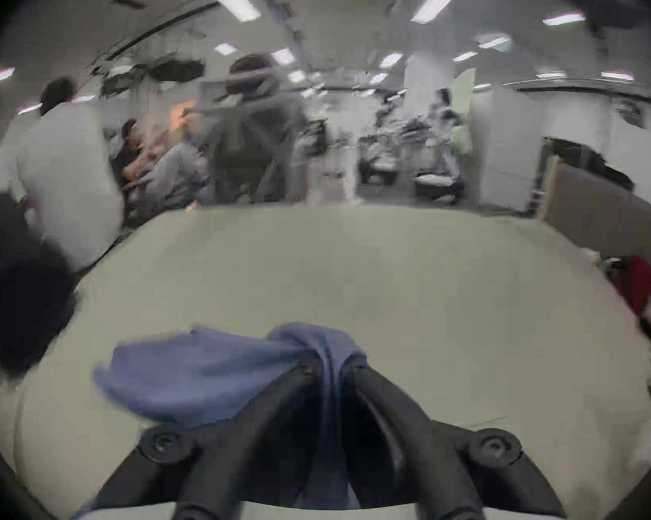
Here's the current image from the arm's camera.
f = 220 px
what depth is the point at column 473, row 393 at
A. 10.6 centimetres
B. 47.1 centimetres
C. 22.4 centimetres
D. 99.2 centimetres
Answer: C.
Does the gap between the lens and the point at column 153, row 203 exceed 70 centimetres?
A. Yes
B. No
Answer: A.
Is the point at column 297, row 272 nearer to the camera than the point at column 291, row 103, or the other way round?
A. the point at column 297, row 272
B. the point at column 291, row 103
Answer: A.
